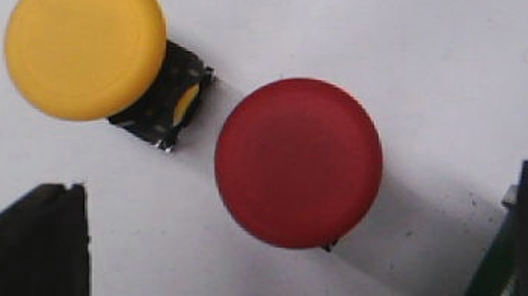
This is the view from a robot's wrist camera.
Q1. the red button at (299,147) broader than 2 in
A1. No

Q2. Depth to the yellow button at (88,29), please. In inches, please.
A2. The camera is 7.0 in from the yellow button at (88,29).

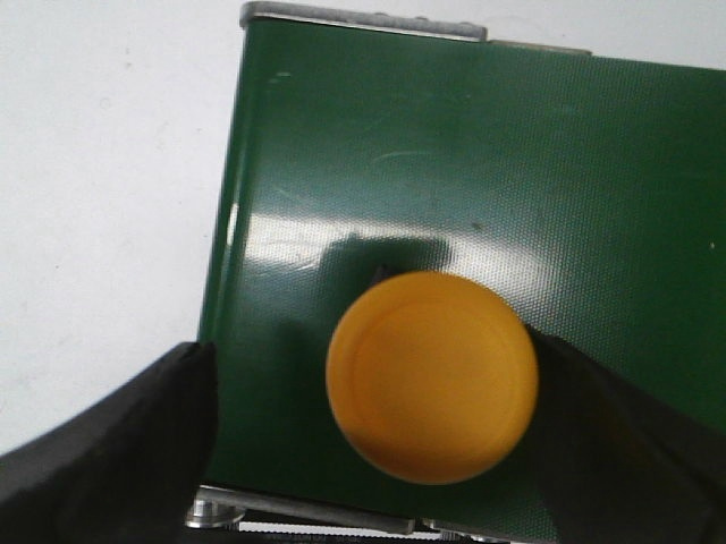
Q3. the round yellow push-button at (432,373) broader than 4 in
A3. No

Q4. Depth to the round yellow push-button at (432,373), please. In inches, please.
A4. The camera is 4.4 in from the round yellow push-button at (432,373).

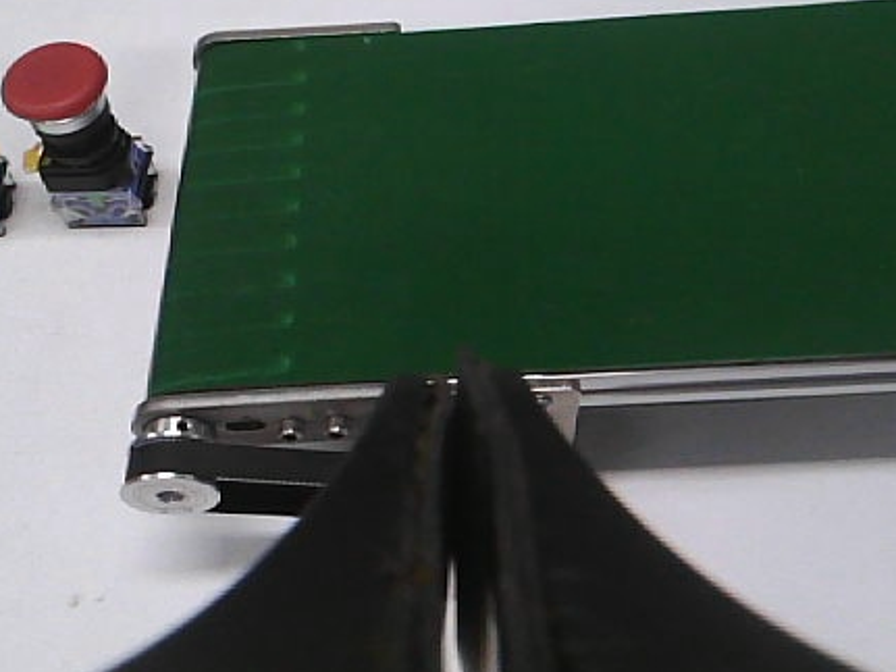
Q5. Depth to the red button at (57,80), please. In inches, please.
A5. The camera is 14.8 in from the red button at (57,80).

